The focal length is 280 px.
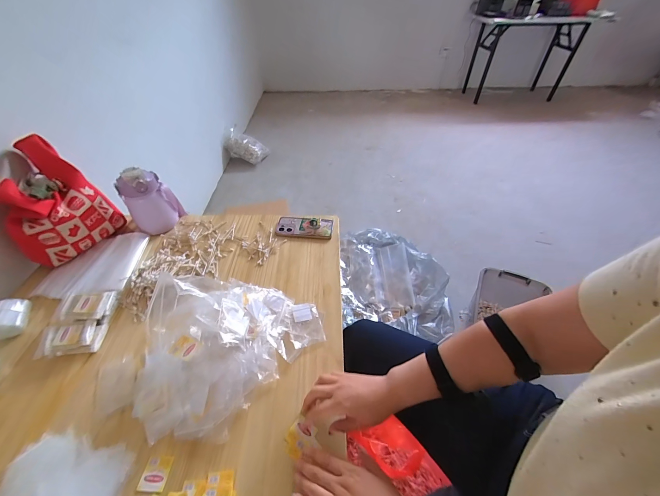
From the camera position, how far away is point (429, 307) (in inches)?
42.29

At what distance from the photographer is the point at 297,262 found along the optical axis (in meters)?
0.735

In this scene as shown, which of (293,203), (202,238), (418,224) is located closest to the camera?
(202,238)

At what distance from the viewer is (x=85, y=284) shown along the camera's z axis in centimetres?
67.5

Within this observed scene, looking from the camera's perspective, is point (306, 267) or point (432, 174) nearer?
point (306, 267)

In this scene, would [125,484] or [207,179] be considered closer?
[125,484]

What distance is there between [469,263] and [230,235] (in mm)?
1252

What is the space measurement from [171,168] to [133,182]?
1190 mm

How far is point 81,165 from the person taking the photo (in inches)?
59.89

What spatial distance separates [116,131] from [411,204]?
5.587ft

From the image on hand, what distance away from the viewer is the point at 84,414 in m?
0.470

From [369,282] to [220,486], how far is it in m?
0.843

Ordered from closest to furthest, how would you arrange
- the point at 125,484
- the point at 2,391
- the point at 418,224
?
1. the point at 125,484
2. the point at 2,391
3. the point at 418,224

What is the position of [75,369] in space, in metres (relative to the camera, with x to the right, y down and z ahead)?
(-0.478, 0.228, 0.525)

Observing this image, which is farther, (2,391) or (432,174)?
(432,174)

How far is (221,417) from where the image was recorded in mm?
465

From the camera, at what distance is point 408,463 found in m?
0.685

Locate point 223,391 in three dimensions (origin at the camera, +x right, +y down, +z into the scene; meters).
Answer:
(-0.180, 0.241, 0.473)

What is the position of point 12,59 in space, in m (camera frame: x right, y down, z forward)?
(-1.318, -0.784, 1.163)

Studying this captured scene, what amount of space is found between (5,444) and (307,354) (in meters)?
0.491

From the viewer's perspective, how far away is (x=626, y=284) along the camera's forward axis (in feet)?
0.754

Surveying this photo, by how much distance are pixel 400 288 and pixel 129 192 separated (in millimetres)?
969

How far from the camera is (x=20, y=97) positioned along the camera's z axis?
4.129ft
